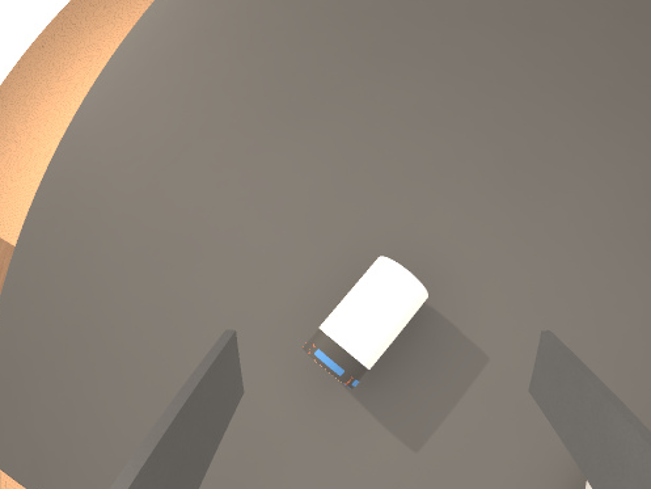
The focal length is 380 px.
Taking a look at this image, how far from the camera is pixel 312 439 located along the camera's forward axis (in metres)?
0.182

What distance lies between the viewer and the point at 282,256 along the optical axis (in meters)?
0.234

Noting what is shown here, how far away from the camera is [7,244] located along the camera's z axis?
51.01 inches

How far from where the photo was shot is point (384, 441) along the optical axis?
0.173 m

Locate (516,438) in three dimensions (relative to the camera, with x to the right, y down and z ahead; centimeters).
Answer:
(9.6, 9.8, 15.6)

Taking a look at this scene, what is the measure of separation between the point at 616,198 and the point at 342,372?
206mm

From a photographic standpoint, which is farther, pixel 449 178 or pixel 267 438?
pixel 449 178

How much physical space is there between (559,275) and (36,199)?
1.653 feet

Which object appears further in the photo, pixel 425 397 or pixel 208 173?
pixel 208 173

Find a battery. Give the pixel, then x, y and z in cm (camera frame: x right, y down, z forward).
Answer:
(367, 321), at (1.9, 3.6, 17.1)

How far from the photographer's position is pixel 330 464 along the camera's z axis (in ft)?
0.571

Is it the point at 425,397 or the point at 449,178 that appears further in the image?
the point at 449,178

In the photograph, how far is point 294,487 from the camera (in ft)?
0.566

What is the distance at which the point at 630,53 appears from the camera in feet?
0.809

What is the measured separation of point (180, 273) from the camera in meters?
0.249

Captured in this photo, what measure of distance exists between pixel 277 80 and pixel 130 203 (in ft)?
0.542

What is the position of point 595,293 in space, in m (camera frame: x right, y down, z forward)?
(0.153, 0.026, 0.176)

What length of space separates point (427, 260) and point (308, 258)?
2.80 inches
